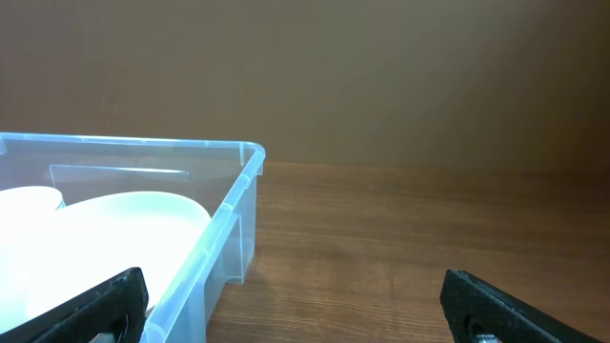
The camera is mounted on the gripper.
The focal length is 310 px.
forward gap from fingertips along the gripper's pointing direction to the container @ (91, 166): 11.0 inches
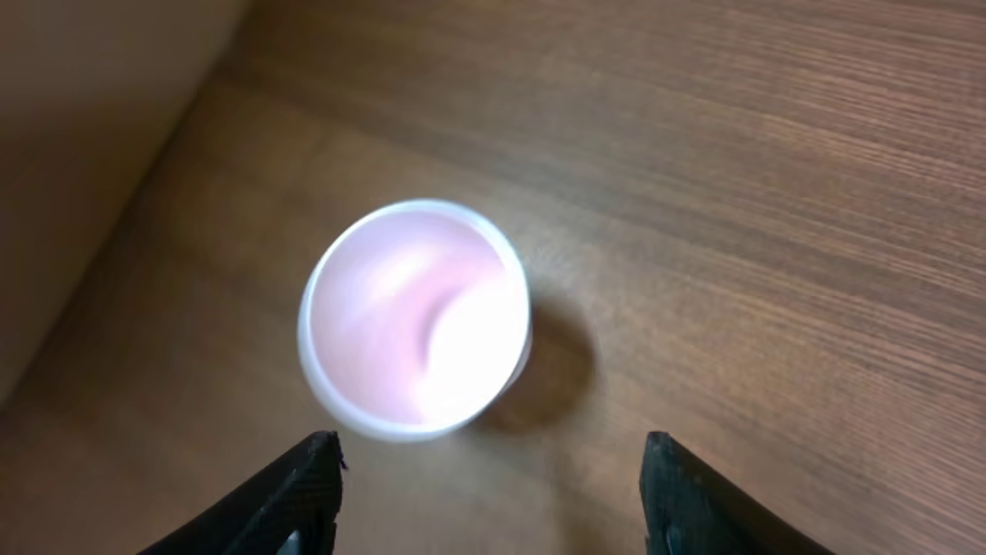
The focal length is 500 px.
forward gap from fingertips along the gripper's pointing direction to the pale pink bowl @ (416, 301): 5.4 inches
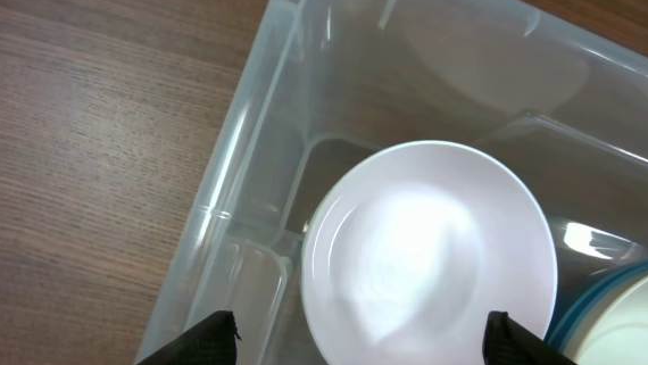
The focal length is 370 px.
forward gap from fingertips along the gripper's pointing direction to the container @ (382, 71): 7.4 inches
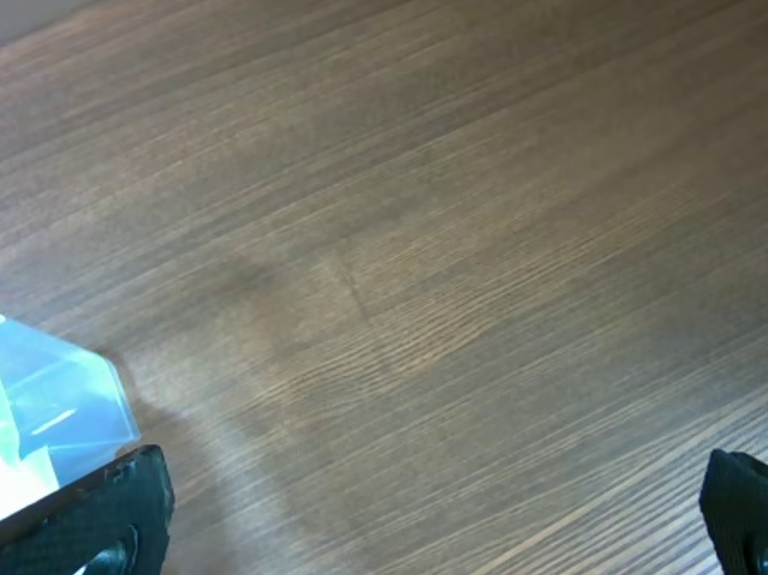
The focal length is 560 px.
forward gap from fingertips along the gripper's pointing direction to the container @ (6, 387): 5.6 inches
